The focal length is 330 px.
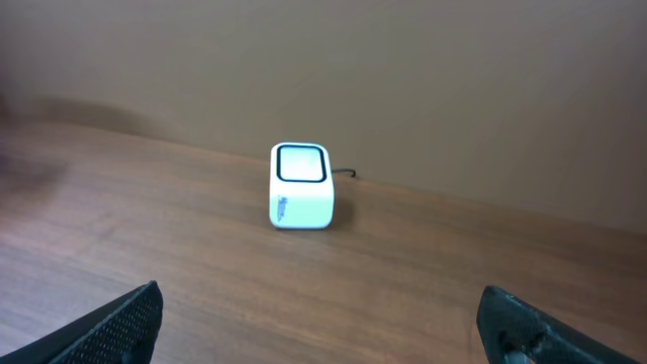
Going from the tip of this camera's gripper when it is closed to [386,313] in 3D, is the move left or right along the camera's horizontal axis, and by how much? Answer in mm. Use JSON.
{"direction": "right", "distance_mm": 70}

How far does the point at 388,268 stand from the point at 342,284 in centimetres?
7.0

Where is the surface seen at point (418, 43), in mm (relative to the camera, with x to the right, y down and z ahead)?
(157, -220, 523)

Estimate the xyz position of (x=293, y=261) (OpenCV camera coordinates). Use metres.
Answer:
(-0.033, 0.099, 0.406)

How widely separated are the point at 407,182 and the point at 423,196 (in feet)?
0.140

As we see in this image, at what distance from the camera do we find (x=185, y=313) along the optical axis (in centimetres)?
32.0

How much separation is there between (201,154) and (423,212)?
1.504ft

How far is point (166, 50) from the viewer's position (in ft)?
2.148

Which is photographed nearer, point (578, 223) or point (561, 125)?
point (561, 125)

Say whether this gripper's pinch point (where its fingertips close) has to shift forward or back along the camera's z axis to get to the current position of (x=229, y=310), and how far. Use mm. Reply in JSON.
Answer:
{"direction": "forward", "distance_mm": 232}

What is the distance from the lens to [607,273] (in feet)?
1.442

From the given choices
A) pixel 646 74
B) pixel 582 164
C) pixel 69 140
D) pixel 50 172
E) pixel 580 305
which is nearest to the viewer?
pixel 580 305

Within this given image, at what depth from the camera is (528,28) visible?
472 mm

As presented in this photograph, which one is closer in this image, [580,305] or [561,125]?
[580,305]

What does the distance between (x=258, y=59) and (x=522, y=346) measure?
0.617 meters

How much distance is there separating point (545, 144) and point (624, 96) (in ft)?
0.373

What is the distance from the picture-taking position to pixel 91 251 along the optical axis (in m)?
0.389

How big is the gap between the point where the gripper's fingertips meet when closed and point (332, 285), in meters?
0.291

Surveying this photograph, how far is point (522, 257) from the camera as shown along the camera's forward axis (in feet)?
1.494

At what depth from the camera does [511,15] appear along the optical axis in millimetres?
472

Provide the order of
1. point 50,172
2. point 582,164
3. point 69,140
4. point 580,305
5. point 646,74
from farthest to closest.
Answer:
1. point 69,140
2. point 50,172
3. point 582,164
4. point 646,74
5. point 580,305

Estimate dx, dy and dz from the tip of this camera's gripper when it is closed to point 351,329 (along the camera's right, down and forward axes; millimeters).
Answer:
(31, 110, 226)

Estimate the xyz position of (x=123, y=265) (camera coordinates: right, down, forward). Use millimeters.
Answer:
(-224, 96, 372)

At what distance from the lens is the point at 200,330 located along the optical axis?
0.304 metres

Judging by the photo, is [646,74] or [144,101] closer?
[646,74]

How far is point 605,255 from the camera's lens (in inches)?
18.89

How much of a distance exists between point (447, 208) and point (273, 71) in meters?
0.400
